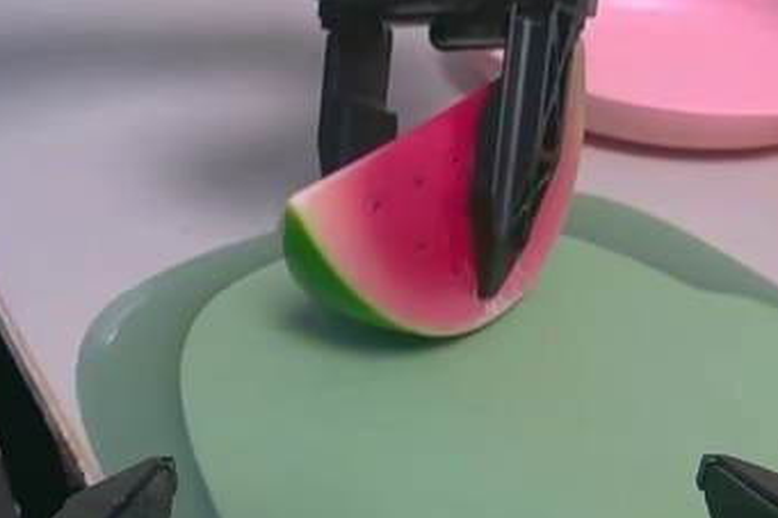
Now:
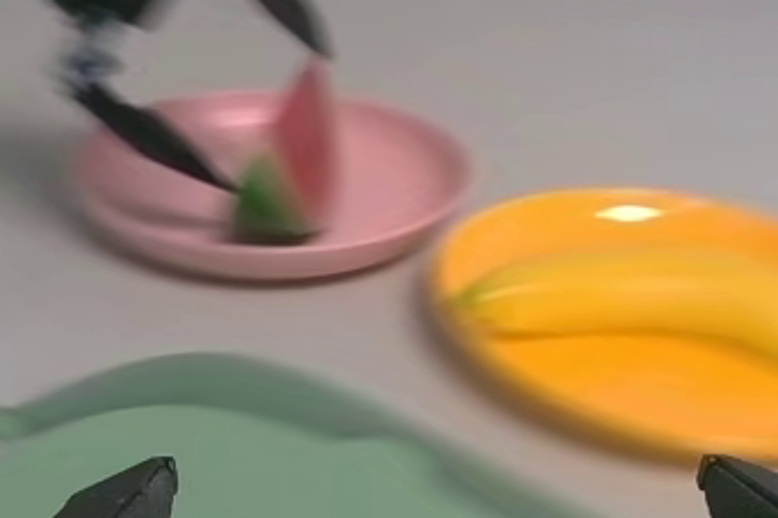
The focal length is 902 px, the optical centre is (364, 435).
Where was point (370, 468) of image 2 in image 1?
[731, 327]
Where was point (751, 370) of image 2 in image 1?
out of view
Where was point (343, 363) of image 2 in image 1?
[716, 233]
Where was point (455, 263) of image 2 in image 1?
out of view
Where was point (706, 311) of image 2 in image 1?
out of view
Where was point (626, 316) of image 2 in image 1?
out of view
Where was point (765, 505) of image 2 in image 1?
on the gripper
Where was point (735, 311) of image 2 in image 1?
out of view
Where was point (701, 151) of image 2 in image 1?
out of view
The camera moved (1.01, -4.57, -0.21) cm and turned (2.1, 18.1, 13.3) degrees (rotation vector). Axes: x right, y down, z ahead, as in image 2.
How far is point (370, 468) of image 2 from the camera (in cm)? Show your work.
In image 1: (731, 327)
Lens distortion: small
Corrected for the turn = (731, 327) rotated by (-2.1, -18.1, -13.3) degrees = (401, 323)
Parallax in y = 323 - 468 = -145 px
Pixels from centre = 323 - 435 = -112 px
Depth = (focal length · move down - pixels from centre · move ahead) / parallax = (902 · (-4.57) - (-112) · (-0.21)) / (-145) = (-4122.14 - 23.52) / (-145) = -4145.66 / (-145) = 28.6 cm
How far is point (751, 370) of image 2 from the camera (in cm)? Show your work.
In image 1: out of view, so can't triangulate
Depth by eye ≈ 33.3 cm
